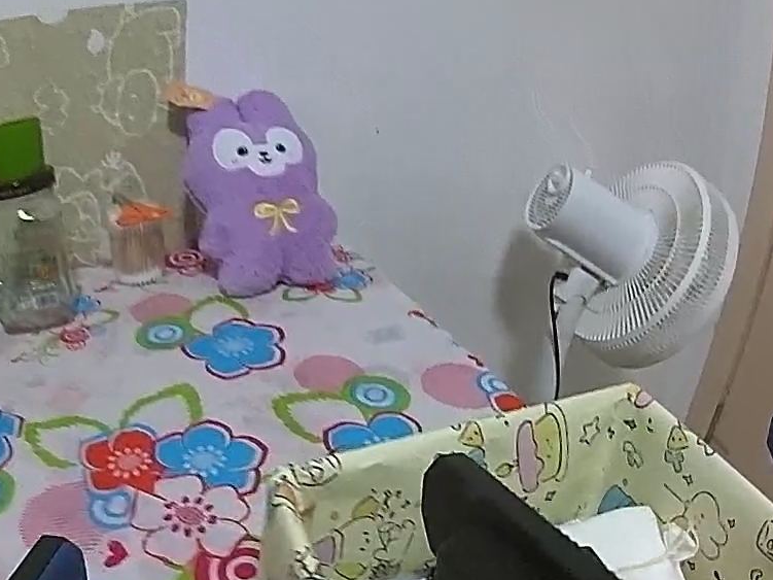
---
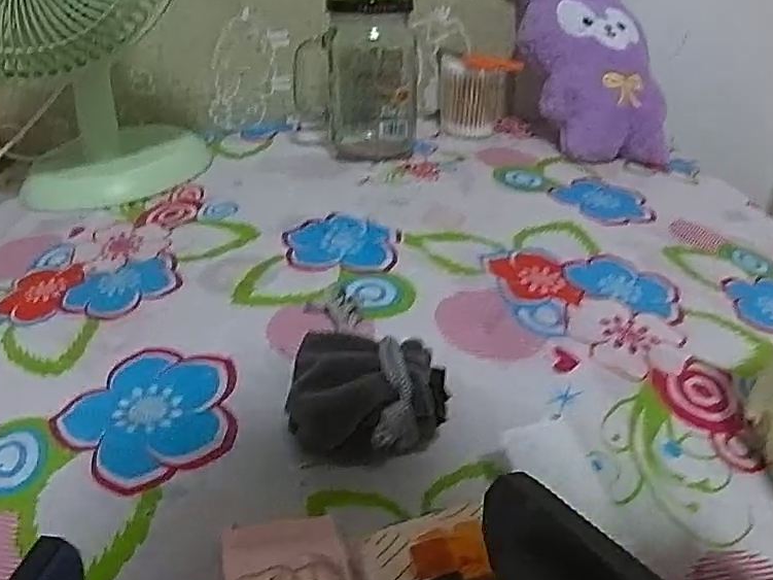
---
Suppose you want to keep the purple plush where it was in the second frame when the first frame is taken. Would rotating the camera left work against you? no
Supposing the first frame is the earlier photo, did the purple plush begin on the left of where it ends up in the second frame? yes
